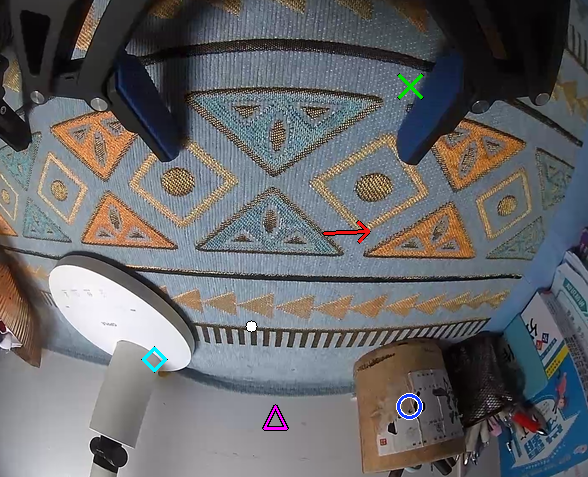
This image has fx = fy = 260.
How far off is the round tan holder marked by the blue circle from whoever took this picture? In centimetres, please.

16.1 centimeters

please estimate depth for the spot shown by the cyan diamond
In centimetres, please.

20.4 centimeters

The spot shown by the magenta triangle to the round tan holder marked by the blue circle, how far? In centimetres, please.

14.3 centimeters

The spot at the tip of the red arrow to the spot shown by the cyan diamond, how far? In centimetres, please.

22.3 centimeters

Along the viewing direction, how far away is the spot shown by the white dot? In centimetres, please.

19.6 centimeters

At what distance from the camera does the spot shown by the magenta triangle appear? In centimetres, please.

22.9 centimeters

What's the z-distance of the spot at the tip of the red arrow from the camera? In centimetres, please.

14.1 centimeters

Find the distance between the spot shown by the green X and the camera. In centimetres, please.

9.3 centimeters

